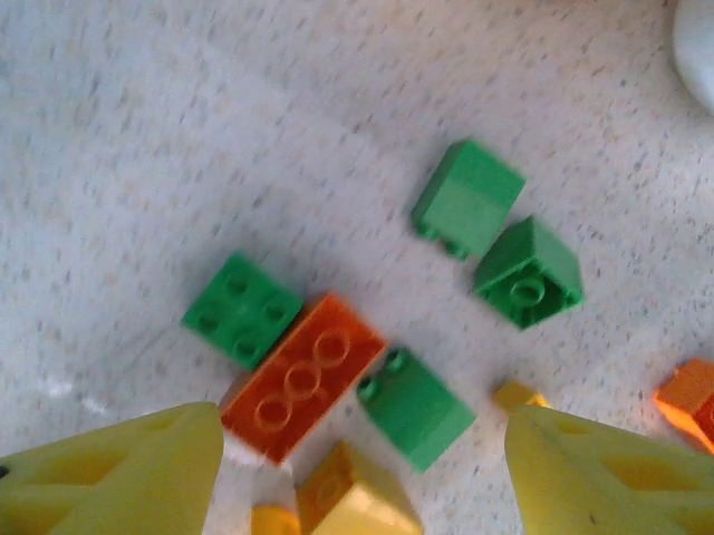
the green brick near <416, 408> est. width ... 40 mm.
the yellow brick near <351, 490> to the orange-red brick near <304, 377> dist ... 46 mm.
